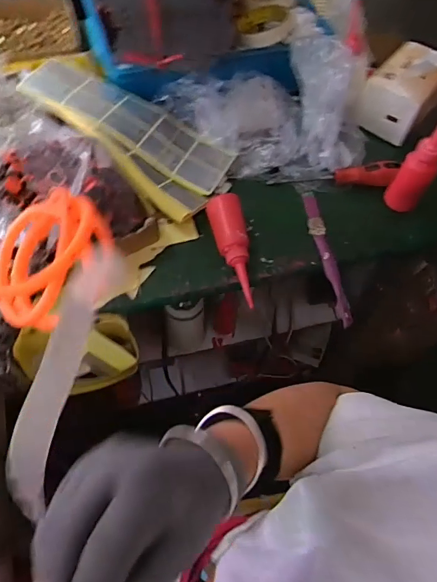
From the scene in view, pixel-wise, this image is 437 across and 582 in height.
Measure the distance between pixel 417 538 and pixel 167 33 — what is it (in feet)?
2.05

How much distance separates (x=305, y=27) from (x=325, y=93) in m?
0.17

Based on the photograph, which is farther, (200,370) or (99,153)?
(200,370)

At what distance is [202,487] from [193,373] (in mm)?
974

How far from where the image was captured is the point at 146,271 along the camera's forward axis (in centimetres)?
59.8

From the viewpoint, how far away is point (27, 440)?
9.69 inches

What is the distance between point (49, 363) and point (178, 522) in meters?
0.12

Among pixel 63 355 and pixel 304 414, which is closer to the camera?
pixel 63 355

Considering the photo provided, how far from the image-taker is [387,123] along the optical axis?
0.71m

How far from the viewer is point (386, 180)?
2.145 feet

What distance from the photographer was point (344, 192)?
696 millimetres

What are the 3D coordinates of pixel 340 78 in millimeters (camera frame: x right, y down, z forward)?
(166, -288, 623)

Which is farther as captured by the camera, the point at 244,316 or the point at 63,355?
the point at 244,316

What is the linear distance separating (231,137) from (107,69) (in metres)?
0.21

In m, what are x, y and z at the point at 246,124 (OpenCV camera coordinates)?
(0.042, -0.252, 0.687)

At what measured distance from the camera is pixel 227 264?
1.930ft

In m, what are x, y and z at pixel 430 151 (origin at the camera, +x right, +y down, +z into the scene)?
(0.266, -0.173, 0.570)

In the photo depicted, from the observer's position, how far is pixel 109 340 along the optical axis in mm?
604

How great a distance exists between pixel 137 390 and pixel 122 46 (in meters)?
0.82

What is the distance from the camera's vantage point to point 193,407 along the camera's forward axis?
1.27 metres

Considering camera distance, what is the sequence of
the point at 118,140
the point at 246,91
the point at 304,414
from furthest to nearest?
1. the point at 246,91
2. the point at 118,140
3. the point at 304,414

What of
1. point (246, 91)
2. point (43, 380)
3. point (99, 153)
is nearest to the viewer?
point (43, 380)

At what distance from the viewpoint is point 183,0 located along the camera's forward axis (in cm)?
54.6
